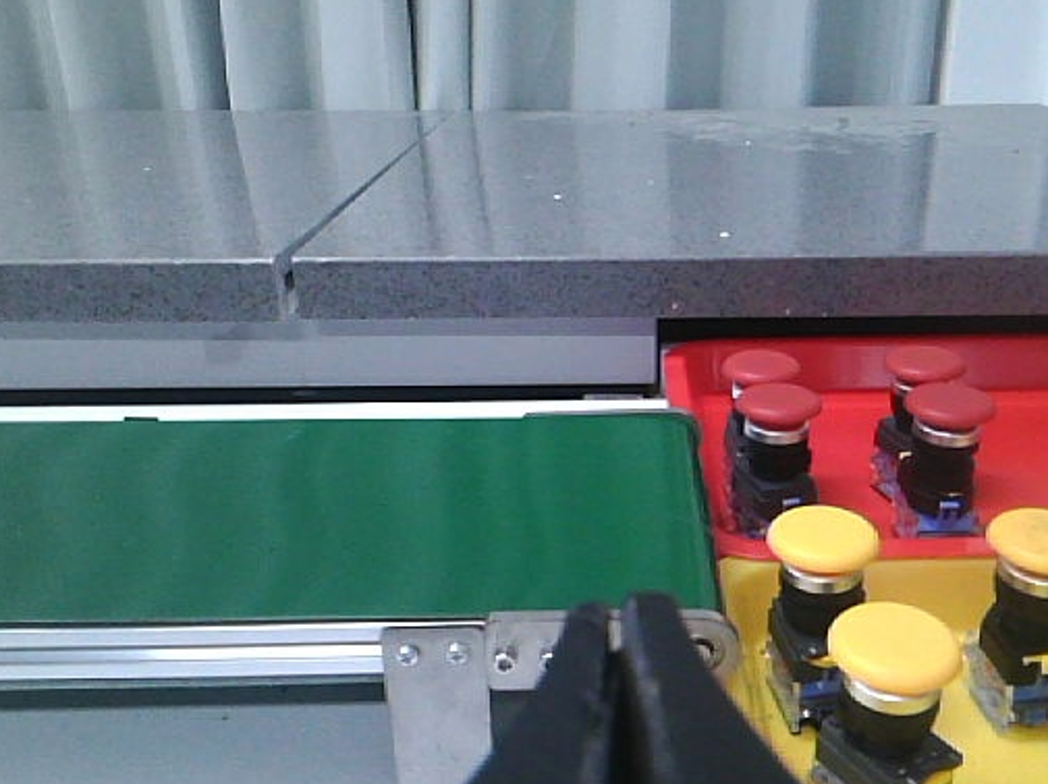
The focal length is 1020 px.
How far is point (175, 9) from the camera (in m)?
1.154
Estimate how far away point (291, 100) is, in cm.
122.4
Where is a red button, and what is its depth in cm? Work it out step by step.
Location: (779, 407)
Endpoints: (737, 407), (820, 407)
Size in the image = 820 − 737 = 83 px
Actual size ≈ 3.7 cm
Depth = focal length × actual size ÷ size in the image = 1020 × 3.7 ÷ 83 = 45.5 cm
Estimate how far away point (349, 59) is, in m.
1.175
